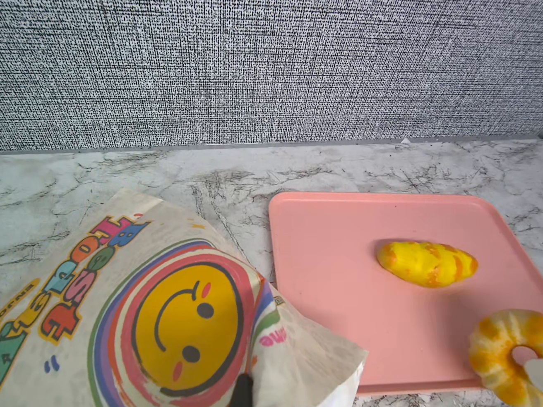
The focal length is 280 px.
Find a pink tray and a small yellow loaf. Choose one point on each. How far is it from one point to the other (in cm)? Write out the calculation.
Pink tray: pixel (413, 324), depth ≈ 34.6 cm
Small yellow loaf: pixel (429, 264), depth ≈ 35.1 cm
Gap across the image ≈ 7.4 cm
Depth gap = 35.1 − 34.6 = 0.5 cm
Total distance = √(gap across the image² + depth gap²) = √(7.4² + 0.5²) = 7.4 cm
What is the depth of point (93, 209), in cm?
39.7
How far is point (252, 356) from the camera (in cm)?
9.6
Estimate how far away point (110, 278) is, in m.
0.172
